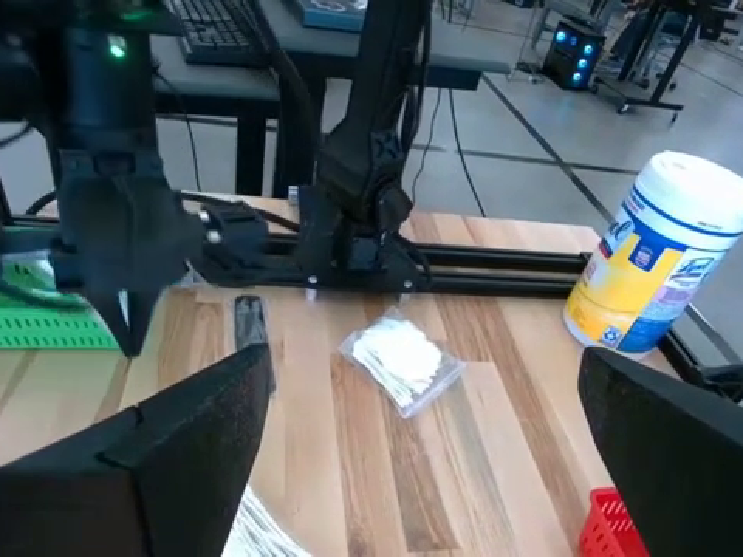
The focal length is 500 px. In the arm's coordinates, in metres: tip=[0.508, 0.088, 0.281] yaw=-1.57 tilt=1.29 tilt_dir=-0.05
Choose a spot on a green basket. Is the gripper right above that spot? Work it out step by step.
Green basket: at (11, 316)
Spot straight below the gripper: below the image
Gap right in the image ≈ -0.267 m
Gap up in the image ≈ 0.220 m
Image right, in the arm's axes = (cos(yaw), sin(yaw)) = (cos(-1.57), sin(-1.57)) = (0.001, -1.000)
Image up, in the arm's axes = (-sin(yaw), cos(yaw)) = (1.000, 0.001)
Move = gap right × image right + gap up × image up = -0.267 × (0.001, -1.000) + 0.220 × (1.000, 0.001) = (0.220, 0.267) m
New position = tip + move = (0.508, 0.088) + (0.220, 0.267) = (0.728, 0.355) m
Length of the move = √(0.220² + 0.267²) = 0.346 m
Lined up (within 0.02 m)? 0.346 ≥ 0.02, so no
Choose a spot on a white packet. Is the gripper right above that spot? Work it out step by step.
White packet: at (398, 361)
Spot straight below the gripper: below the image
Gap right in the image ≈ 0.053 m
Gap up in the image ≈ 0.261 m
Image right, in the arm's axes = (cos(yaw), sin(yaw)) = (cos(-1.57), sin(-1.57)) = (0.001, -1.000)
Image up, in the arm's axes = (-sin(yaw), cos(yaw)) = (1.000, 0.001)
Move = gap right × image right + gap up × image up = 0.053 × (0.001, -1.000) + 0.261 × (1.000, 0.001) = (0.261, -0.053) m
New position = tip + move = (0.508, 0.088) + (0.261, -0.053) = (0.769, 0.035) m
Length of the move = √(0.261² + (-0.053)²) = 0.266 m
Lined up (within 0.02 m)? 0.266 ≥ 0.02, so no
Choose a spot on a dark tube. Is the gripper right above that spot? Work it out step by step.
Dark tube: at (251, 322)
Spot straight below the gripper: below the image
Gap right in the image ≈ -0.094 m
Gap up in the image ≈ 0.301 m
Image right, in the arm's axes = (cos(yaw), sin(yaw)) = (cos(-1.57), sin(-1.57)) = (0.001, -1.000)
Image up, in the arm's axes = (-sin(yaw), cos(yaw)) = (1.000, 0.001)
Move = gap right × image right + gap up × image up = -0.094 × (0.001, -1.000) + 0.301 × (1.000, 0.001) = (0.301, 0.094) m
New position = tip + move = (0.508, 0.088) + (0.301, 0.094) = (0.809, 0.182) m
Length of the move = √(0.301² + 0.094²) = 0.315 m
Lined up (within 0.02 m)? 0.315 ≥ 0.02, so no
